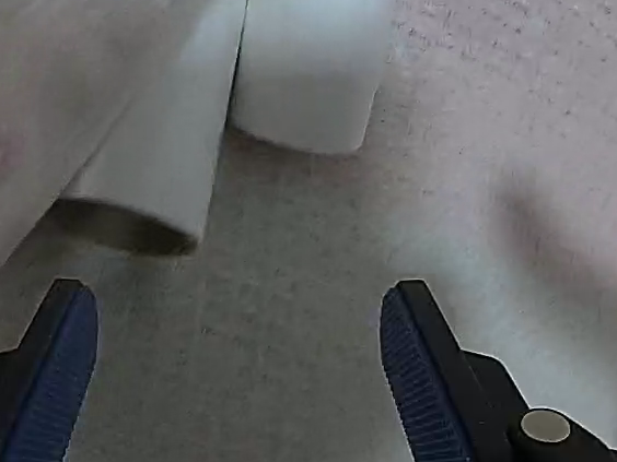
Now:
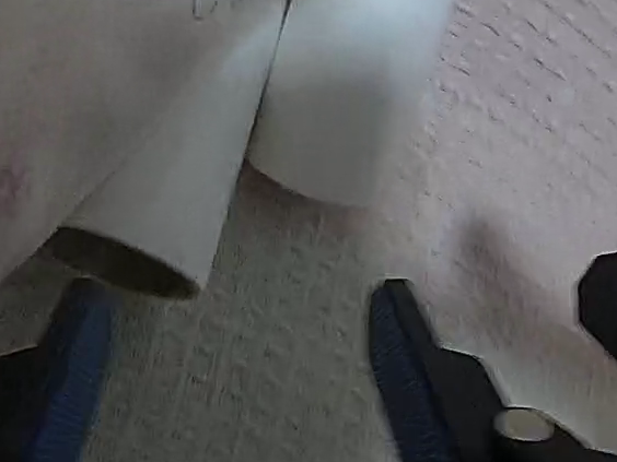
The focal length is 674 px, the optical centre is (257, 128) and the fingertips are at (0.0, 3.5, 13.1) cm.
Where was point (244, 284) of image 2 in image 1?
[244, 237]
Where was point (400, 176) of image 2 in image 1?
[383, 121]
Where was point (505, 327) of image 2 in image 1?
[508, 257]
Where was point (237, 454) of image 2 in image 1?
[257, 397]
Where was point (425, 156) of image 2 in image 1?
[404, 100]
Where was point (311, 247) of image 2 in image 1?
[305, 197]
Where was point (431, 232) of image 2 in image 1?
[422, 171]
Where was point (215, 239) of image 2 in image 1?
[207, 196]
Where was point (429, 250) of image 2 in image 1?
[422, 189]
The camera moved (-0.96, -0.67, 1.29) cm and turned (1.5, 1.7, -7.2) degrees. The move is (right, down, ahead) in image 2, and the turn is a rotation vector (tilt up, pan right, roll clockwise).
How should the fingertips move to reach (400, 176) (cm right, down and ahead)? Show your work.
In image 1: (383, 121)
Lens distortion: small
Corrected for the turn = (383, 121) rotated by (-1.5, -1.7, 7.2) degrees = (361, 153)
Parallax in x = 361 − 400 = -39 px
Pixels from centre = 361 − 257 = 104 px
Depth = (focal length × move right − pixels from centre × move ahead) / parallax = (674 × (-0.96) − 104 × 1.29) / (-39) = (-647.04 − 134.16) / (-39) = -781.2 / (-39) = 20.0 cm
Right of the camera = (x − centre x) × depth / focal length = (400 − 257) × 20.0 / 674 = 4.2 cm
Down from the camera = (y − centre y) × depth / focal length = (176 − 128) × 20.0 / 674 = 1.4 cm
Offset = (right, down, depth) − fingertips = (4.2, 1.4, 20.0) − (0.0, 3.5, 13.1) = (4.2, -2.1, 6.9) cm
Between the fingers? no
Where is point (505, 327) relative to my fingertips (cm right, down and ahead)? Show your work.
In image 1: (508, 257)
Lens distortion: too large to triangulate
Depth by eye ≈ 21.0 cm
Right of the camera ≈ 8.4 cm
Down from the camera ≈ 6.7 cm
Offset = (right, down, depth) − fingertips = (8.4, 6.7, 21.0) − (0.0, 3.5, 13.1) = (8.4, 3.2, 7.9) cm
Between the fingers? no
